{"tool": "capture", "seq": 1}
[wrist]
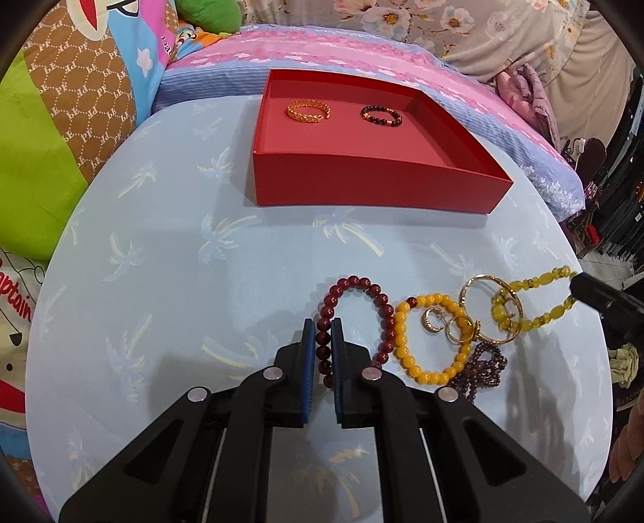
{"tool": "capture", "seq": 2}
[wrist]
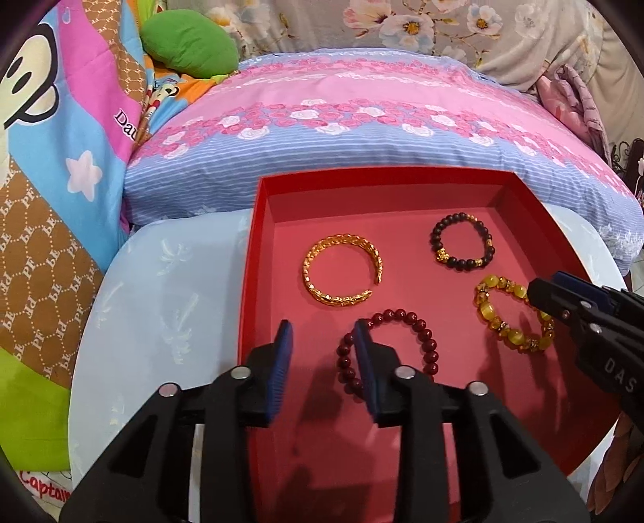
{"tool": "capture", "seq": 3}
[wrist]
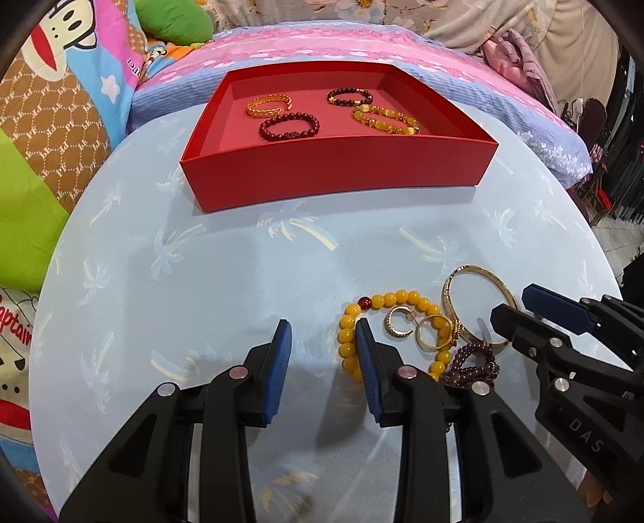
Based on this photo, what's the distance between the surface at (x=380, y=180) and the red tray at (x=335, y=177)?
35 millimeters
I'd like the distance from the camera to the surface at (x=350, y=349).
118 millimeters
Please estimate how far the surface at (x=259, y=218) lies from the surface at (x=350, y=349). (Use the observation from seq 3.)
104 millimeters
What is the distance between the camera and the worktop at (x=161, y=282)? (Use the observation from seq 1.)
138 millimeters
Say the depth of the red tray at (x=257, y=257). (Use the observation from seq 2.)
147 millimeters
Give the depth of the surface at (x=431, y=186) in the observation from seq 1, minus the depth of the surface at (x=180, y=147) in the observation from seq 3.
-40 millimeters
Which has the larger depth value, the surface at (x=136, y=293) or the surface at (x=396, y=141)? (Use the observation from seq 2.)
the surface at (x=396, y=141)
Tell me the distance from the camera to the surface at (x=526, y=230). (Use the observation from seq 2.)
172 millimeters
